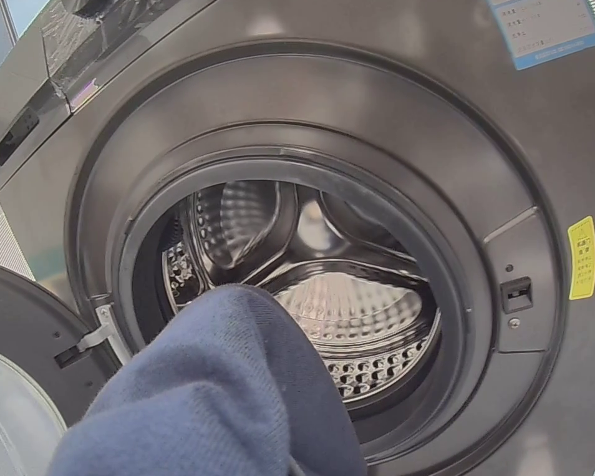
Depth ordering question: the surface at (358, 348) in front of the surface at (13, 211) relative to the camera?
nope
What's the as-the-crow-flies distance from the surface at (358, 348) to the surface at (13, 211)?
22.5 inches
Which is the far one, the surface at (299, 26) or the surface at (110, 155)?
the surface at (110, 155)
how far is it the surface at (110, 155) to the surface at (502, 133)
11.4 inches
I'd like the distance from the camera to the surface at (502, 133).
7.0 inches
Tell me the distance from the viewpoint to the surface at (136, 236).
10.3 inches
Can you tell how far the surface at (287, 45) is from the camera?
7.2 inches
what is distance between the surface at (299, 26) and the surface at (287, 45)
0.5 inches
